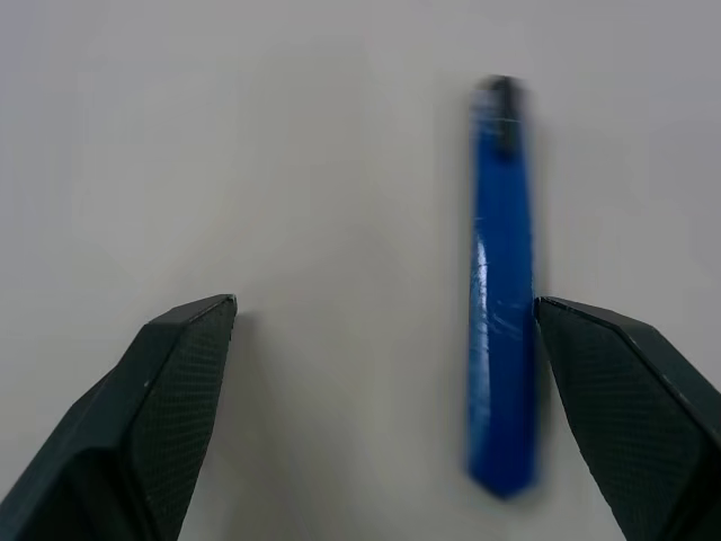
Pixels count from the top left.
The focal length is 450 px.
The physical width of the blue cutter near (x=500, y=306) comes out to 1.4 centimeters.
The longest measurement of the blue cutter near (x=500, y=306) is around 10.0 centimeters.
From the viewpoint of this photo, the blue cutter near (x=500, y=306) is 9.9 centimeters away.
